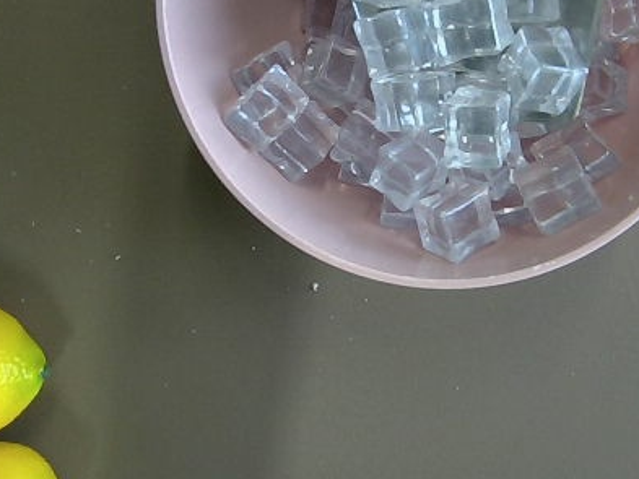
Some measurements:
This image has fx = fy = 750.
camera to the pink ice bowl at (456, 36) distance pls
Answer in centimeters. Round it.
I'd estimate 26 cm.

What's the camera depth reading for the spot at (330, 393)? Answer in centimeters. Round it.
Approximately 38 cm.

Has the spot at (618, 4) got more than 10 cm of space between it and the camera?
yes

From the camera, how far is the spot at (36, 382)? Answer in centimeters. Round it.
Somewhere near 37 cm.

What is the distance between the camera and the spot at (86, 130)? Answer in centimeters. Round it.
About 37 cm from the camera.

